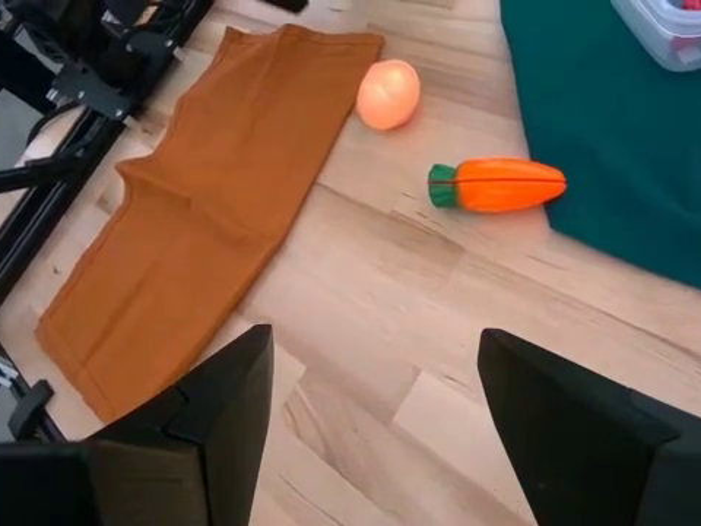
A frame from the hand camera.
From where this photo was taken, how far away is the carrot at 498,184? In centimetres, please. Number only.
32.6
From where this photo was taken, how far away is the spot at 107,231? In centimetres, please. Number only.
52.7
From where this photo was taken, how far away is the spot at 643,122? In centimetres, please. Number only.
33.1
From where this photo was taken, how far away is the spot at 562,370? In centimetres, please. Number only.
8.5
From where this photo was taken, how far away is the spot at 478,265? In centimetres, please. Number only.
34.8
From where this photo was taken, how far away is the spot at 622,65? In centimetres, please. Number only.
35.3
